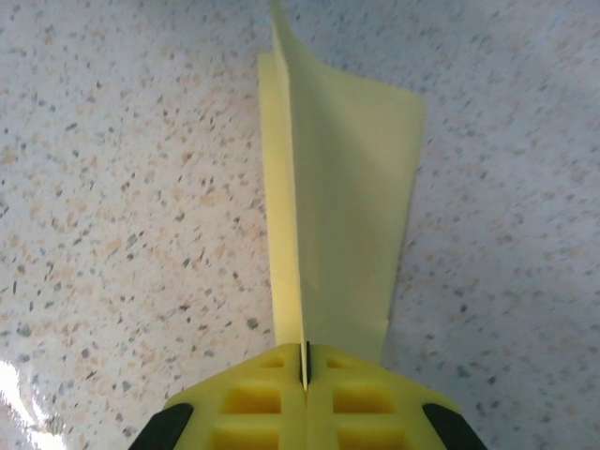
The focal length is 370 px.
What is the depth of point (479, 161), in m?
0.153
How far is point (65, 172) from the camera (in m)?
0.135
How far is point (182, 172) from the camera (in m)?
0.139
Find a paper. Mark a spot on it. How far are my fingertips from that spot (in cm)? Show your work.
Where the fingertips would meet: pixel (306, 365), depth: about 9.3 cm
Paper: pixel (342, 133), depth: about 15.1 cm
Ahead = object depth - fingertip depth = 15.1 - 9.3 = 5.8 cm
Right of the fingertips: about 1.6 cm
Down from the fingertips: about -7.4 cm
Total distance = sqrt(ahead^2 + right^2 + down^2) = sqrt(5.8^2 + 1.6^2 + (-7.4)^2) = 9.5 cm
